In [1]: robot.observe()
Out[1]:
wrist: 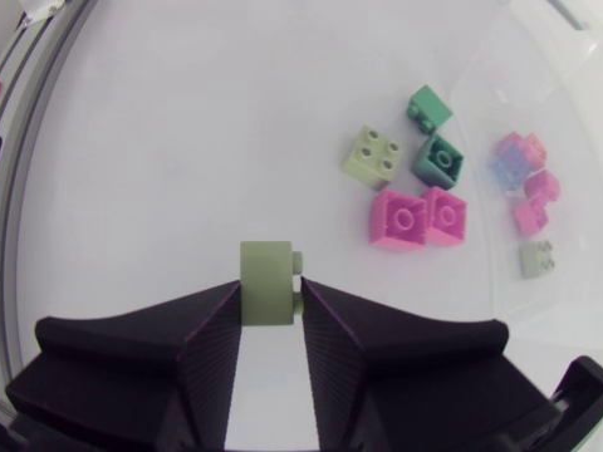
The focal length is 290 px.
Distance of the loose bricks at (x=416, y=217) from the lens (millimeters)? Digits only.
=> 168
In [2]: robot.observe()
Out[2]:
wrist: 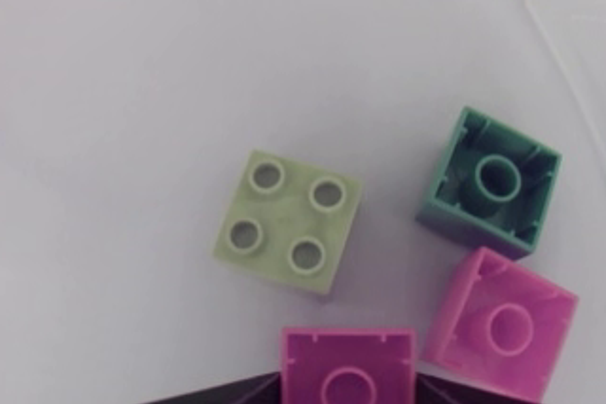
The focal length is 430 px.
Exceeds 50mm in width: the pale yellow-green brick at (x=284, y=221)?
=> no
